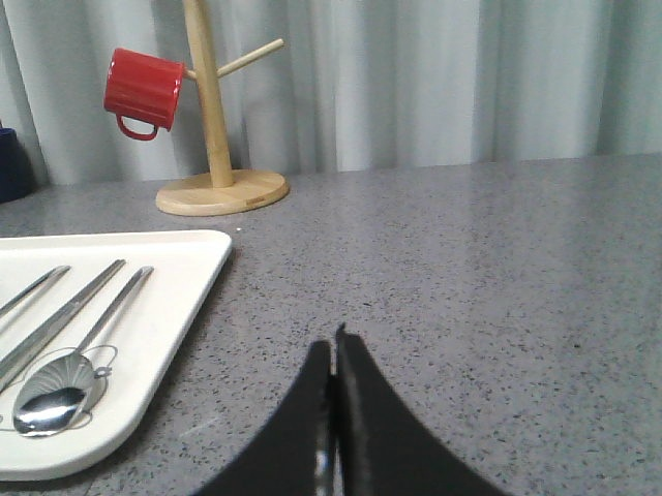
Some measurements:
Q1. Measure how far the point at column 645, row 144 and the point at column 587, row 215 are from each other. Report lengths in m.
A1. 0.264 m

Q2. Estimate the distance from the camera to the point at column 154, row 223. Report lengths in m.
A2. 0.514 m

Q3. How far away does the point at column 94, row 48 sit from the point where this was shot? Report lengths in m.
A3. 0.641 m

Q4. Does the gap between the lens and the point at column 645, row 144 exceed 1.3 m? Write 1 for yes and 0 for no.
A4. 0

